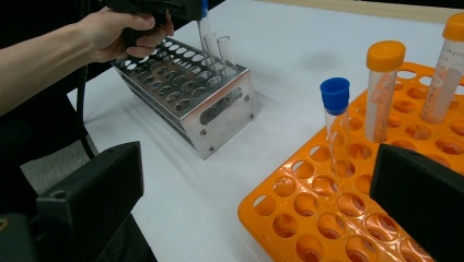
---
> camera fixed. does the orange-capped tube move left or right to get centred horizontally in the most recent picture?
Left.
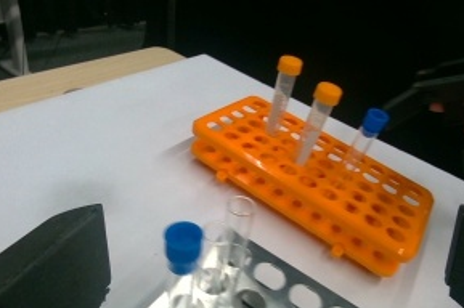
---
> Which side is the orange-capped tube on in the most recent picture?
Right.
